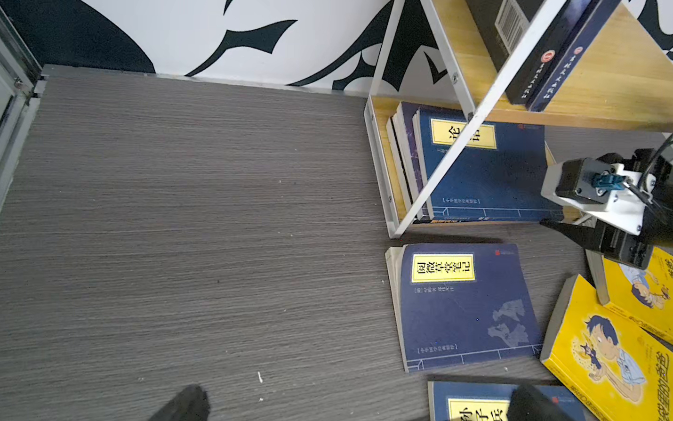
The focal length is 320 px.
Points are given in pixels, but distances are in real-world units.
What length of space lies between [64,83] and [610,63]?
0.62 metres

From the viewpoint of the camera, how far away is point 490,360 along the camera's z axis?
33.9 cm

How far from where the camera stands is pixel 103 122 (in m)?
0.41

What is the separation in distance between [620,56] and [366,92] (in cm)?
34.4

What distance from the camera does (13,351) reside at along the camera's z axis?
0.922 feet

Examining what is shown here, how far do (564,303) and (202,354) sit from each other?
1.415 ft

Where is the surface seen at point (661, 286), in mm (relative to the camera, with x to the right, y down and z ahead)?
(475, 104, 425)

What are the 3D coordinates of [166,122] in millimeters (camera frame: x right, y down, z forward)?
(-215, -104, 423)

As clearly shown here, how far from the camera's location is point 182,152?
1.333 ft

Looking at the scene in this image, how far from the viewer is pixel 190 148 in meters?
0.41

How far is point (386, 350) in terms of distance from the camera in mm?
333

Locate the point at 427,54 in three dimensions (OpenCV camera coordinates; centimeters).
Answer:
(15.0, -23.6, 51.7)

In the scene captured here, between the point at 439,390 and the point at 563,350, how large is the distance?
160 millimetres

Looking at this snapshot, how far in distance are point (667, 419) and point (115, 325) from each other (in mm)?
598

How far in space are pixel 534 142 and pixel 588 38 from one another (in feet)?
0.82

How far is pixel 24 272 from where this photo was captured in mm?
312

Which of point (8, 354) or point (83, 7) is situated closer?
point (8, 354)

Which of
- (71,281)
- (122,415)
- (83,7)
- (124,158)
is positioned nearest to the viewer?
(122,415)

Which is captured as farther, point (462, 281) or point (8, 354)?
point (462, 281)

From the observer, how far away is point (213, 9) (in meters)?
0.43

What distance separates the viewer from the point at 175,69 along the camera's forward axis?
488 mm

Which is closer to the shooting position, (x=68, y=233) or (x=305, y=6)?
(x=68, y=233)

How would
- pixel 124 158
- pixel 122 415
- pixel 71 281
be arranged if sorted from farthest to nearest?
pixel 124 158, pixel 71 281, pixel 122 415
